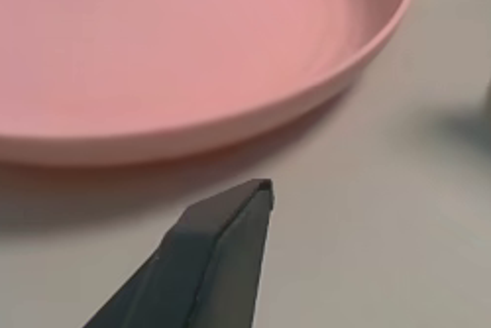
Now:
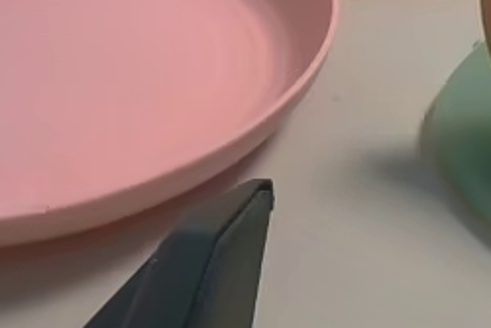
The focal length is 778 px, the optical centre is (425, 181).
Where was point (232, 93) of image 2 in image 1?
[311, 48]
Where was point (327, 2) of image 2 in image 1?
out of view
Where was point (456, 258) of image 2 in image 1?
out of view
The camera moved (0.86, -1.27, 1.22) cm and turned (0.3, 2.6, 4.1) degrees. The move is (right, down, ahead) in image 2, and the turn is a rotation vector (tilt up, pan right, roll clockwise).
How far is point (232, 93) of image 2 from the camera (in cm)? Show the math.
Same point in image 1: (311, 48)
Lens distortion: small
Corrected for the turn = (311, 48) rotated by (-0.3, -2.6, -4.1) degrees = (266, 61)
Shift in x = 266 - 232 = 34 px
Pixels from centre = 266 - 425 = -159 px
Depth = (focal length × move right - pixels from centre × move ahead) / shift = (778 × 0.86 - (-159) × 1.22) / 34 = (669.08 - (-193.98)) / 34 = 863.06 / 34 = 25.4 cm
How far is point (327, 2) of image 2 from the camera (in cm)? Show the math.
Same point in image 1: out of view, so can't triangulate
Depth by eye ≈ 26.5 cm
